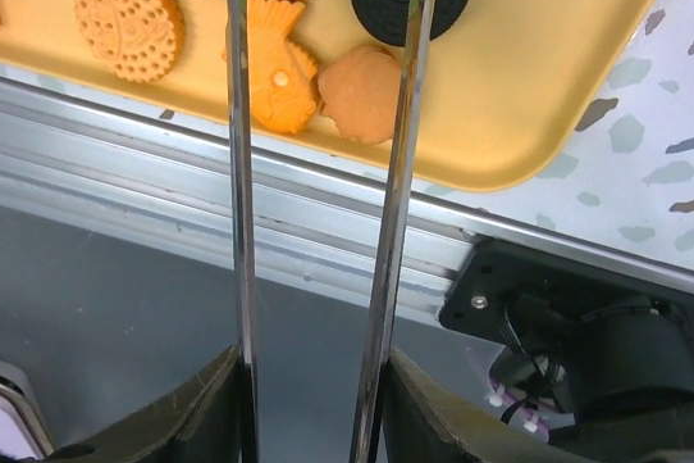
To slide the black disc horizontally in the image until it touches the orange cookie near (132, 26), which way does the black disc move, right or left?
left
Put a dot at the midpoint of the orange cookie and the black disc: is the black disc to the dot's right or left?
right
If someone blew on the yellow plastic tray near (516, 72) from the side facing the middle of the photo, which way would it drift in the image, right or left?
right
